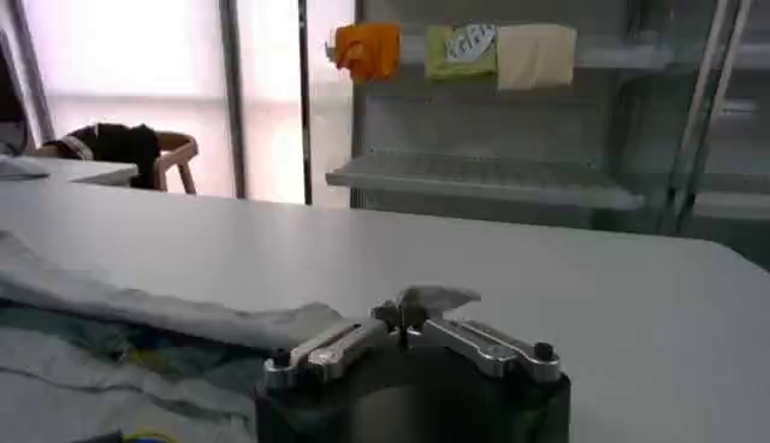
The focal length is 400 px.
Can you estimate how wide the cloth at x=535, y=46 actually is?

Approximately 19.1 centimeters.

